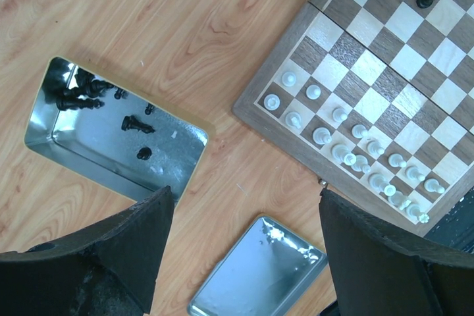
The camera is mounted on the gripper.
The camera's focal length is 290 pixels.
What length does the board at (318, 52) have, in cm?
28 centimeters.
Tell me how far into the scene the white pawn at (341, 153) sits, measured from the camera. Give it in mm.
Somewhere near 324 millimeters.
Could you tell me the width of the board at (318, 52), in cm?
I'd say 14 centimeters.
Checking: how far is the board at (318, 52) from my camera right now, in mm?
Around 311 millimeters.
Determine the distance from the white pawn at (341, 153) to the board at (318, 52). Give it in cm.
It comes to 11 centimeters.
